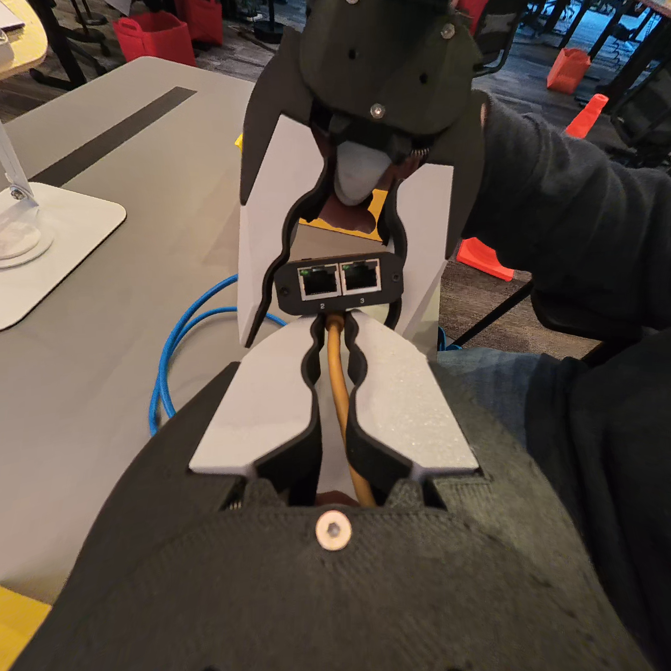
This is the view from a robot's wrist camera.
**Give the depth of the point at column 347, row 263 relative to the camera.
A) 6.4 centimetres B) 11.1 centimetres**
B

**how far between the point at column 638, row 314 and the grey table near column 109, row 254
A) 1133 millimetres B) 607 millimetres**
B

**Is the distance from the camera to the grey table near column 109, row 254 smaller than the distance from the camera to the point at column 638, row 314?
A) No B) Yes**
A

